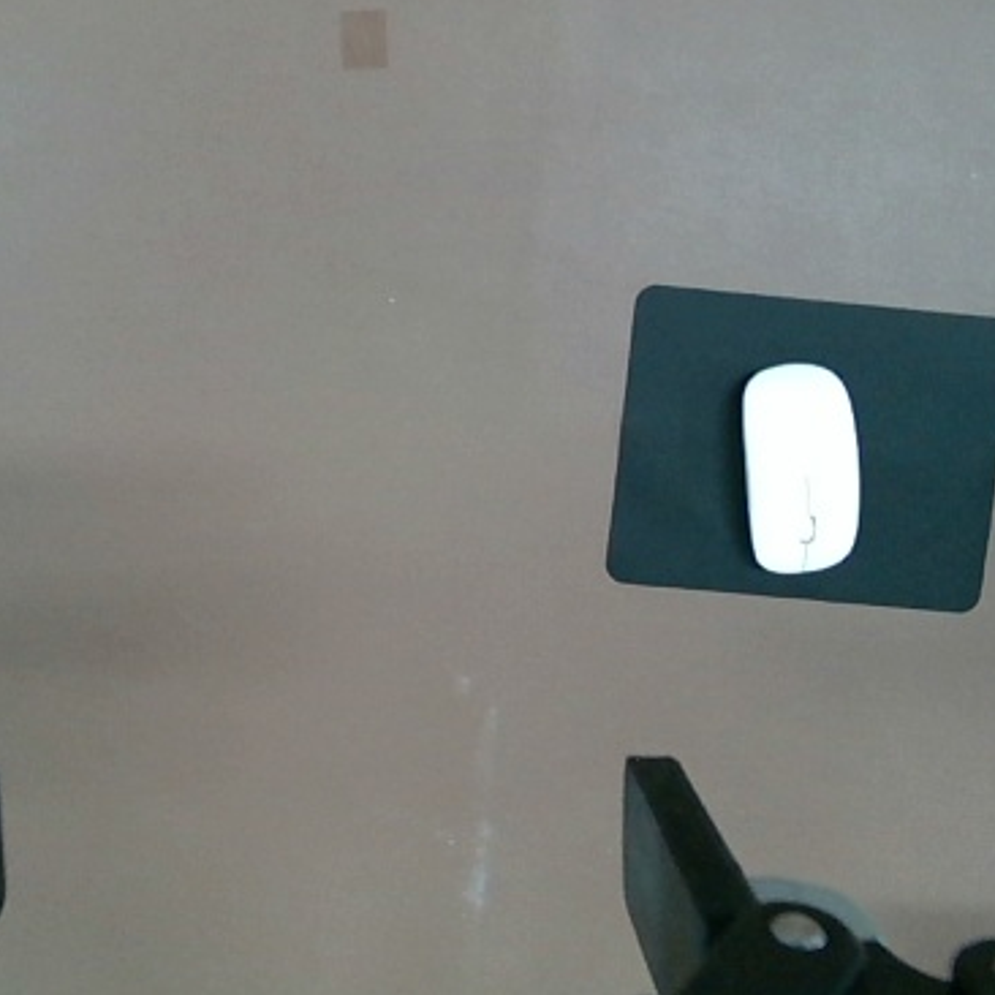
The mouse is roughly 5.8cm across.
The mouse sits 54.4cm from the camera.
